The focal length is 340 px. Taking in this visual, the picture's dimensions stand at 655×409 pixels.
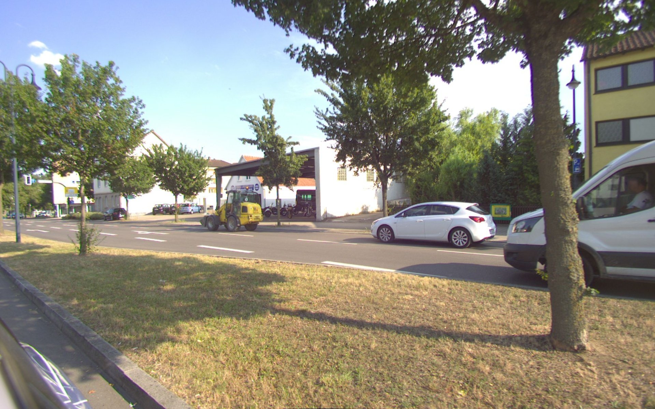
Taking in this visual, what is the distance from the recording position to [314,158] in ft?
94.7

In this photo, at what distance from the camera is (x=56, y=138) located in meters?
8.31

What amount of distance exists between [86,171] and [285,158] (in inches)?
562

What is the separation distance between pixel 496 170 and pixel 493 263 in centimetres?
1131

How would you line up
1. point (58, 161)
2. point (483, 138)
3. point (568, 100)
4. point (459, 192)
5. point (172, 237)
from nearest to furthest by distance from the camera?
point (568, 100)
point (58, 161)
point (172, 237)
point (459, 192)
point (483, 138)

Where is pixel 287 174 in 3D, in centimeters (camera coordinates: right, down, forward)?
(-221, -176, 2126)

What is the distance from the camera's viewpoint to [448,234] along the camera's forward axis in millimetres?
10849

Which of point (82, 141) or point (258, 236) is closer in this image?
point (82, 141)

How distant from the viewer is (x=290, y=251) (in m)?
10.7

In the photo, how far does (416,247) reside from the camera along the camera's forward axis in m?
11.2

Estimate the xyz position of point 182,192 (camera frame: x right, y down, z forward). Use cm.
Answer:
(-1274, -100, 3097)

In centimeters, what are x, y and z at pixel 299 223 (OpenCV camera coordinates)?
(-166, 146, 2505)

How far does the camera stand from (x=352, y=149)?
57.2ft

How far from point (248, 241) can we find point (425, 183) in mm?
13642

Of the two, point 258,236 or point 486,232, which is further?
point 258,236

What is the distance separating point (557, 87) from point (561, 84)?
44 mm

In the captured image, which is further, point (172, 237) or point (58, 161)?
point (172, 237)

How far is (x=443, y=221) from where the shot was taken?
10.9 meters

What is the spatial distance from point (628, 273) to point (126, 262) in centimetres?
975

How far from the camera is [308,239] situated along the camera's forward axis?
49.2 ft

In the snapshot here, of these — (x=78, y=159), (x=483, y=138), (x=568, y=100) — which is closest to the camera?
(x=568, y=100)

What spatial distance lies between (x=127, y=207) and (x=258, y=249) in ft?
147

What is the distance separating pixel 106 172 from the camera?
32.0 feet
